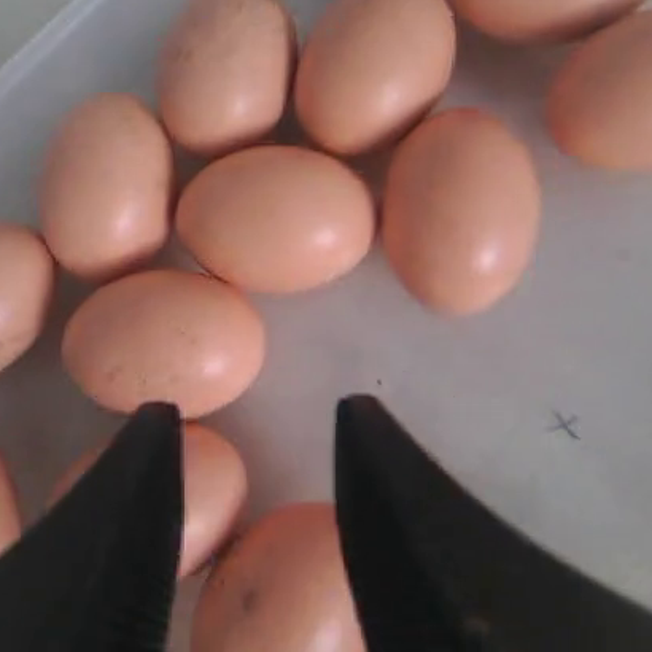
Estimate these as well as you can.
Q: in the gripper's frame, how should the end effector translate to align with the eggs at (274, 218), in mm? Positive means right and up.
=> +7, +4
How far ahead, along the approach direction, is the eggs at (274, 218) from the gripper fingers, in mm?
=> 100
